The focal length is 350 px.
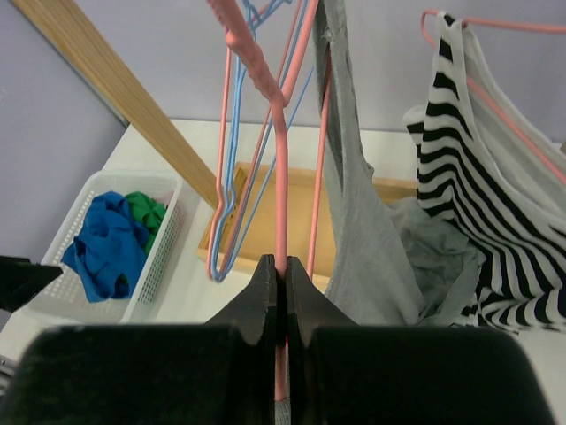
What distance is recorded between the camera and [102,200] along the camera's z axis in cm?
70.6

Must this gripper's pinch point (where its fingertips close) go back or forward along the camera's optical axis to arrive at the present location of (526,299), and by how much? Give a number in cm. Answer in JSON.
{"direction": "forward", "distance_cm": 27.4}

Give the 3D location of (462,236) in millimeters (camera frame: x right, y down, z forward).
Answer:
(285, 33, 560)

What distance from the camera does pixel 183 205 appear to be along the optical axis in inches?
31.32

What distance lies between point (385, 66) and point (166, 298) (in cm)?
64.0

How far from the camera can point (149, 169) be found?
0.933 meters

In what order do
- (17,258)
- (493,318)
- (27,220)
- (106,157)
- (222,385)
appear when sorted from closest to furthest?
(222,385) < (493,318) < (17,258) < (27,220) < (106,157)

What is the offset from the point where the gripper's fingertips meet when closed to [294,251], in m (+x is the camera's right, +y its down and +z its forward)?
(0.017, 0.051, 0.559)

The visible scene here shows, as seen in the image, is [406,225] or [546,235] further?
[406,225]

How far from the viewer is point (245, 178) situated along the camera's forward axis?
0.821 meters

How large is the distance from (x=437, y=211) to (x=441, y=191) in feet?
0.129

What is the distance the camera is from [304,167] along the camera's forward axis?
0.815 metres

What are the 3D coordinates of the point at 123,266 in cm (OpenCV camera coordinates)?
(-31.1, 9.5, 65.6)

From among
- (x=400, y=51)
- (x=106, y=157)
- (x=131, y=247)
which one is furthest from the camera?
(x=106, y=157)

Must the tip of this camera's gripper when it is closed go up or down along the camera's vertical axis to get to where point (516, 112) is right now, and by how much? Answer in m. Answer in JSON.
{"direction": "up", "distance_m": 0.115}

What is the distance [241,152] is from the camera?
34.80 inches

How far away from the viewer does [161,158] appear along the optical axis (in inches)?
37.09

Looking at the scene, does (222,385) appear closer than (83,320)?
Yes

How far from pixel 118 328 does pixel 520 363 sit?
0.039 metres

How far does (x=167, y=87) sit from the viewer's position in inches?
35.15

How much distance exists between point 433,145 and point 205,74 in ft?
1.870

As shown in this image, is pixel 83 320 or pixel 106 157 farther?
pixel 106 157

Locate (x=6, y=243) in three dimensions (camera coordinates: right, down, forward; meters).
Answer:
(-0.669, 0.064, 0.818)

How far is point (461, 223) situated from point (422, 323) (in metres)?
0.173

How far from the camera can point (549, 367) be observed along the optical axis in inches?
20.41

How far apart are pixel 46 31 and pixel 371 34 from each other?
0.487 metres

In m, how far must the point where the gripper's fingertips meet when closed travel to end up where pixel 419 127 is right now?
0.425
